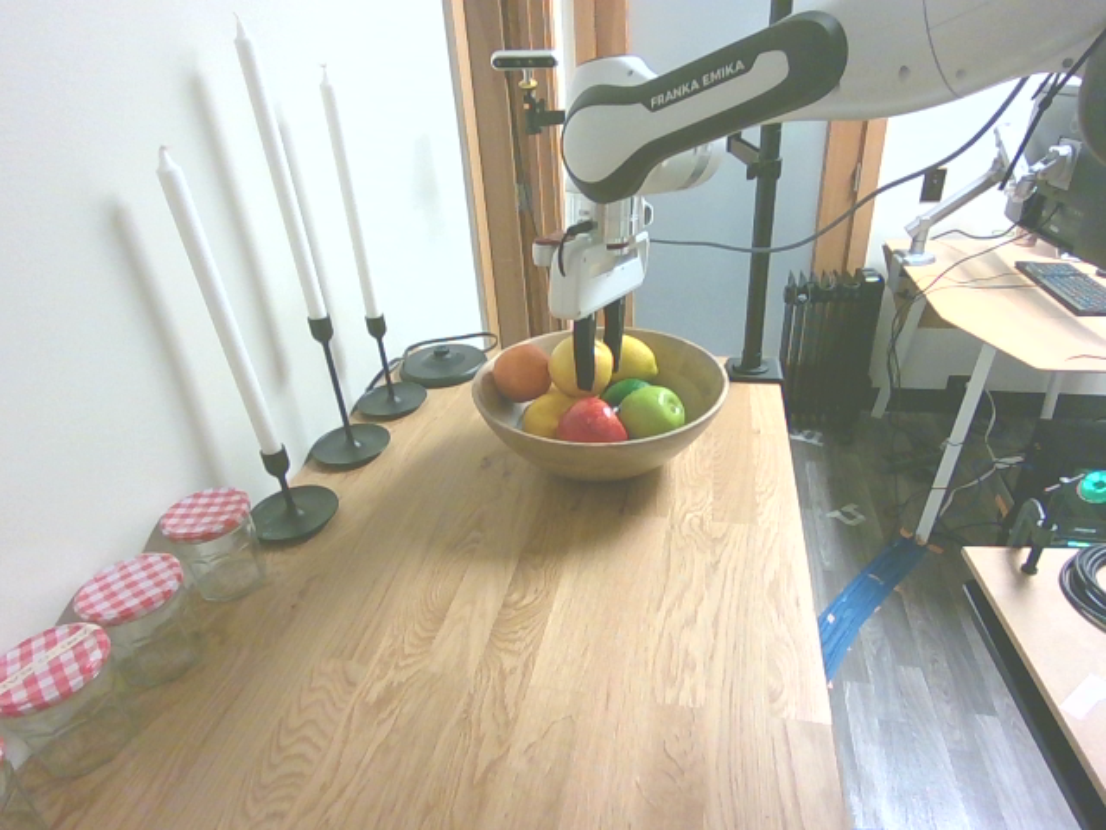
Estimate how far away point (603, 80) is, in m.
0.678
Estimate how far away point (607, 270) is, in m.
0.767
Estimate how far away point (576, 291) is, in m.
0.709
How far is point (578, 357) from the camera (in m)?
0.801
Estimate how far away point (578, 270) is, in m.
0.704
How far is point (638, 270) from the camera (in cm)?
84.9
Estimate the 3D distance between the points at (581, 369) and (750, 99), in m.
0.365
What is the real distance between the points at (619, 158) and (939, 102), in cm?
24.1
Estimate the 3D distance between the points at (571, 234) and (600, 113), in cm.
14.0
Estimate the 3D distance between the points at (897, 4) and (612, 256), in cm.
36.8
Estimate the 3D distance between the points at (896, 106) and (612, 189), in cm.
22.6
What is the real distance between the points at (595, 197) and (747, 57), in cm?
17.3
